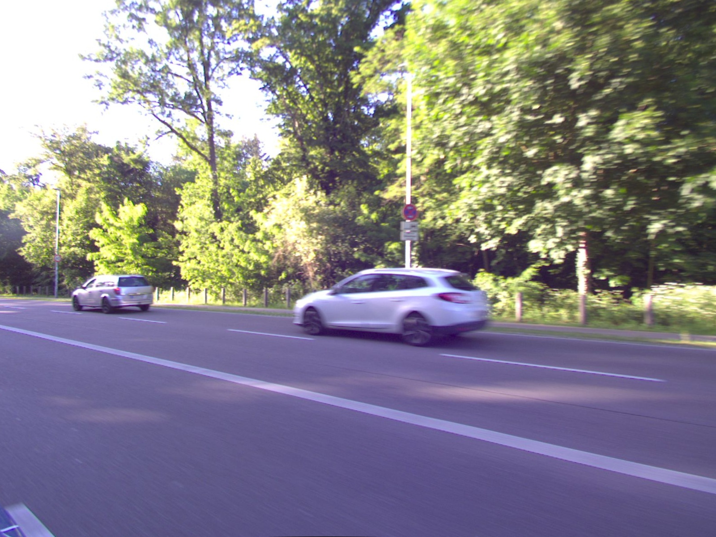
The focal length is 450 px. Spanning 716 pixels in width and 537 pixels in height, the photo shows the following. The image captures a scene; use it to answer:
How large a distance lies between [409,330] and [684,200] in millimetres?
7543

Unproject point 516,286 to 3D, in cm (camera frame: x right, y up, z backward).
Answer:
(271, -30, -790)

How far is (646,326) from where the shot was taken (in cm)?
1255

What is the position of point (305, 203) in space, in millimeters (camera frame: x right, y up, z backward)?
(-2580, 3085, -21610)

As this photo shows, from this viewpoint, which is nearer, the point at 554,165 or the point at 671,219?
the point at 671,219

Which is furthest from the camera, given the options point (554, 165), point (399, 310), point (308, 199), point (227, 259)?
point (227, 259)

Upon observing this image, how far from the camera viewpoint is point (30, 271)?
136ft

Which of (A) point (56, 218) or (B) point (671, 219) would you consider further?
(A) point (56, 218)

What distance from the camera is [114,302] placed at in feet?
51.6

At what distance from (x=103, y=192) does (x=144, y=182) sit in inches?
146

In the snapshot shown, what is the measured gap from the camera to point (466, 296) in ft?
26.3

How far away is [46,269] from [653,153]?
146 ft

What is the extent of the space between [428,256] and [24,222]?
35966 mm

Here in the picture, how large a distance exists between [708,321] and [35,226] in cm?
4436

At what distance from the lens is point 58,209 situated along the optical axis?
113 ft

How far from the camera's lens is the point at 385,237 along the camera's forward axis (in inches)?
817

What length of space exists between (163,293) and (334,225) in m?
8.97

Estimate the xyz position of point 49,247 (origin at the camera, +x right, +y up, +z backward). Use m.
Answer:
(-27.15, 1.82, -37.58)

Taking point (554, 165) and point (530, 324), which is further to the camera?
point (554, 165)

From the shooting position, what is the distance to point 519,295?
25.7 ft

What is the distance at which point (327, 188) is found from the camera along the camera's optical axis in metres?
25.8

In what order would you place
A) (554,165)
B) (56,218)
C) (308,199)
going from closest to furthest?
1. (554,165)
2. (308,199)
3. (56,218)

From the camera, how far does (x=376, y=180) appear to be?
25231 mm
